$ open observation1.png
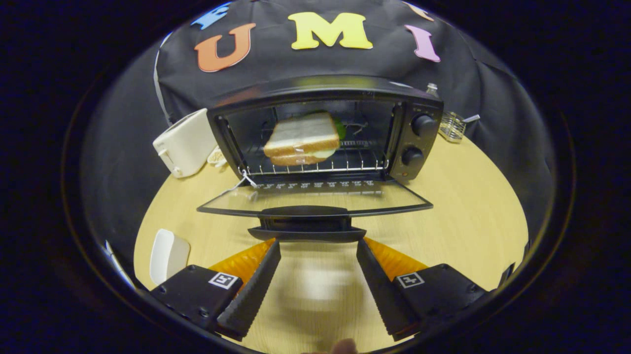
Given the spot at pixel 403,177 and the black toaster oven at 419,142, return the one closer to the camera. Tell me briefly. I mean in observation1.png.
The black toaster oven at 419,142 is nearer.
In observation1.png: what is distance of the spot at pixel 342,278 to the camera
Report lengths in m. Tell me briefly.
The camera is 0.168 m from the spot at pixel 342,278.
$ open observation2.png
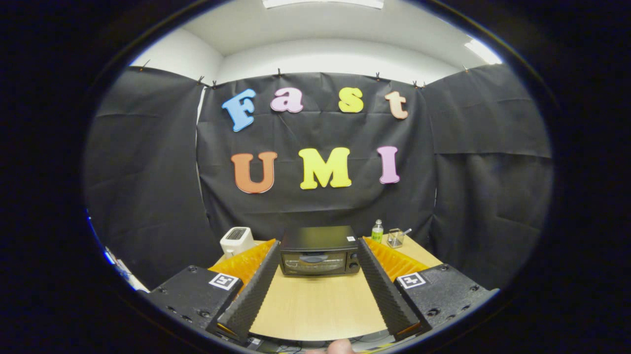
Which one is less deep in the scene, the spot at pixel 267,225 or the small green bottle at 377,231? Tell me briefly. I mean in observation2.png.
That's the small green bottle at 377,231.
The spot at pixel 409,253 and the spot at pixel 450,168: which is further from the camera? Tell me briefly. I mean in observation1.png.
The spot at pixel 450,168, it's more distant.
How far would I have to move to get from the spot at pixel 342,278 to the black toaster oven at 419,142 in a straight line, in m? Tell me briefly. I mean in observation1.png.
Around 0.239 m.
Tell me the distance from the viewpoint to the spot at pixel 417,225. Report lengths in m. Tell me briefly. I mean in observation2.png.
Approximately 1.003 m.
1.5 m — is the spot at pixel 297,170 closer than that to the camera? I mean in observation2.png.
yes
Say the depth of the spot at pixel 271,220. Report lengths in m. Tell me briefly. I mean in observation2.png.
Roughly 0.941 m.
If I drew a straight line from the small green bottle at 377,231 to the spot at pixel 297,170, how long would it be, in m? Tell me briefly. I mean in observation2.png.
It's about 0.596 m.
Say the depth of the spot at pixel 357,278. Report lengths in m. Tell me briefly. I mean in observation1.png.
0.164 m from the camera.
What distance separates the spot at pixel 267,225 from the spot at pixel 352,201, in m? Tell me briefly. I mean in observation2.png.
Around 0.565 m.
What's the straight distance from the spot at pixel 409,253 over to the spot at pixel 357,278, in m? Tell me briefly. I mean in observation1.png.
Around 0.086 m, point to point.
